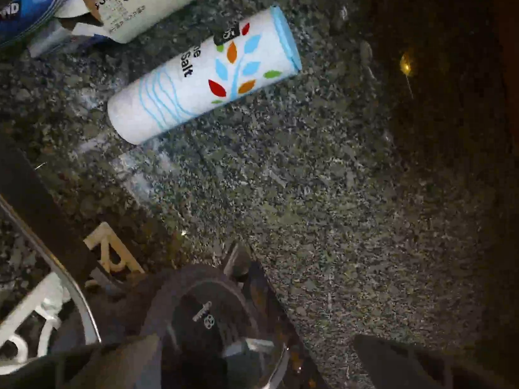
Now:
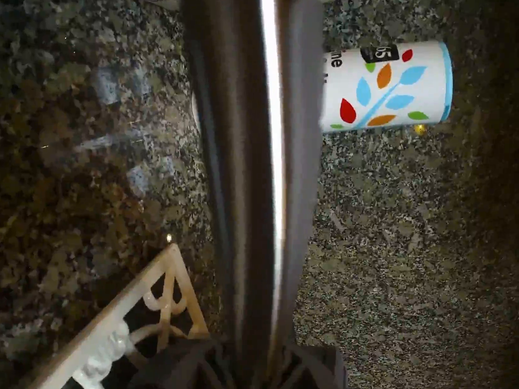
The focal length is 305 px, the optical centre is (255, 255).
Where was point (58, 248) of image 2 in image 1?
[17, 238]
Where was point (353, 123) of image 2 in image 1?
[227, 95]
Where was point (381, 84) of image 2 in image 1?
[232, 59]
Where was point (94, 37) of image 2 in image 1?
[13, 99]
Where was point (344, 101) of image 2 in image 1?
[210, 81]
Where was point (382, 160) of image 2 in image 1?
[295, 115]
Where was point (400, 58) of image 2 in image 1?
[240, 33]
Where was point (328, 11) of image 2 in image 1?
[209, 3]
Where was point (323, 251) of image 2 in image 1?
[275, 207]
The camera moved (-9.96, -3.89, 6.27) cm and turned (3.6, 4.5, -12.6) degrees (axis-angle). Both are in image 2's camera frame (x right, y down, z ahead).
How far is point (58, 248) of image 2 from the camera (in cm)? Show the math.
Match in image 1: (17, 238)
Lens distortion: too large to triangulate
Depth by eye: about 13.9 cm
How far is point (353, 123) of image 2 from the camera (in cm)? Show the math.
Match in image 1: (227, 95)
Lens distortion: too large to triangulate
Depth by eye: about 24.3 cm
